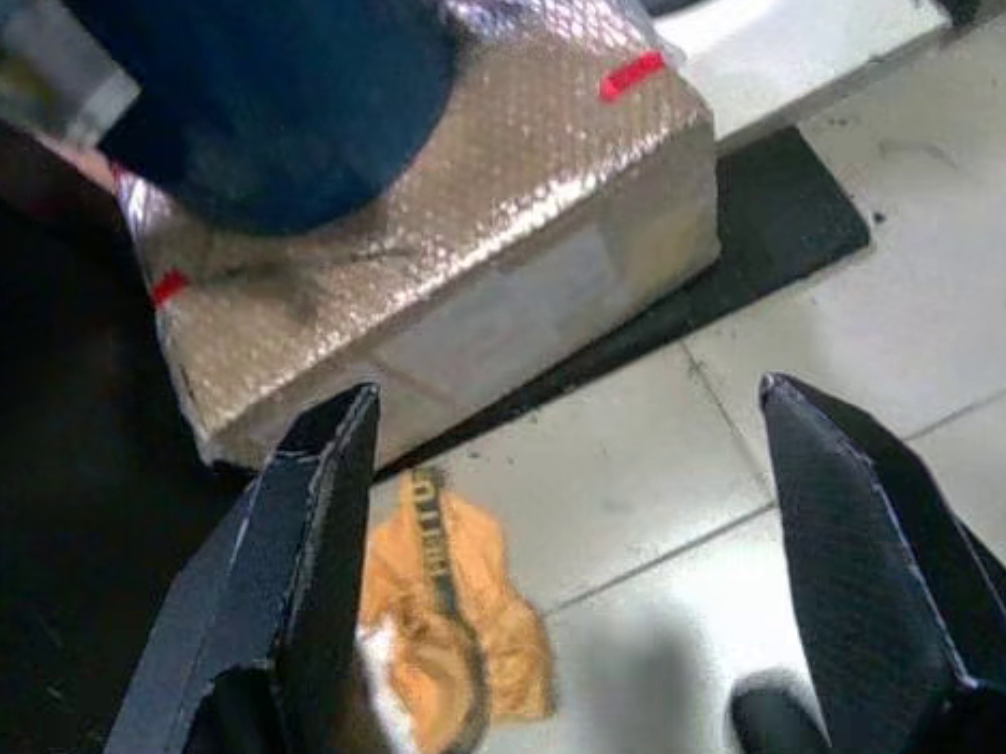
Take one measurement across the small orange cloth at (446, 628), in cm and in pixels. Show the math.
Actual size ≈ 12.5 cm
Edges: (385, 651), (524, 599)
Size in pixels = √((524 − 385)² + (651 − 599)²) = 148 px
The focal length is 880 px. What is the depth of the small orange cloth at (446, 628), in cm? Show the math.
Distance = focal length × actual size ÷ size in pixels = 880 × 12.5 ÷ 148 = 74.3 cm
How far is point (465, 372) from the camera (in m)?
0.677
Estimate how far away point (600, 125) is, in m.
0.585
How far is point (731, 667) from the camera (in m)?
0.694
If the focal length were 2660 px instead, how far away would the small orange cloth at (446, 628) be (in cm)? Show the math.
Distance = focal length × actual size ÷ size in pixels = 2660 × 12.5 ÷ 148 = 224.7 cm
